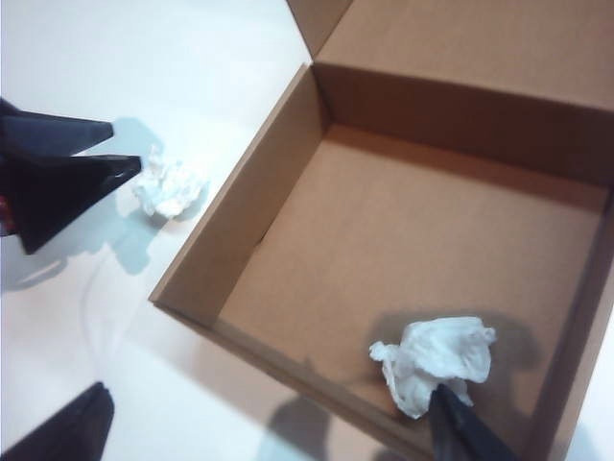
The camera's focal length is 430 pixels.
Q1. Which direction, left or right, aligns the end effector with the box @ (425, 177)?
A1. Right.

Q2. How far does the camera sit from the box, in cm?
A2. 29.1 centimetres.

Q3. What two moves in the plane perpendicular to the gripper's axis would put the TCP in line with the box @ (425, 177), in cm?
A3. Right by 8.0 centimetres; down by 4.1 centimetres.

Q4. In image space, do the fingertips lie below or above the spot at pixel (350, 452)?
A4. Above.

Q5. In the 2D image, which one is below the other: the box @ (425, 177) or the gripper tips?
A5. The gripper tips.

